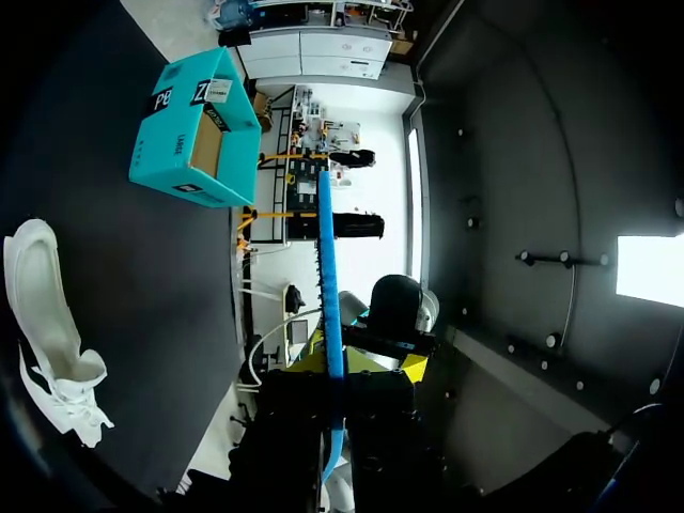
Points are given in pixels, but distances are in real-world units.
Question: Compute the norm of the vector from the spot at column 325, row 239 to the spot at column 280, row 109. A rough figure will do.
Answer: approximately 392cm

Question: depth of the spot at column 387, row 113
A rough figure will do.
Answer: approximately 324cm

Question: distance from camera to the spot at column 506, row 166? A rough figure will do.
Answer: approximately 200cm

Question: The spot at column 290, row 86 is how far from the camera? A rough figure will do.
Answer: approximately 247cm

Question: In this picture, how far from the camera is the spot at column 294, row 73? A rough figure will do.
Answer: approximately 226cm

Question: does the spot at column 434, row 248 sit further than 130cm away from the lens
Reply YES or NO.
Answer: YES

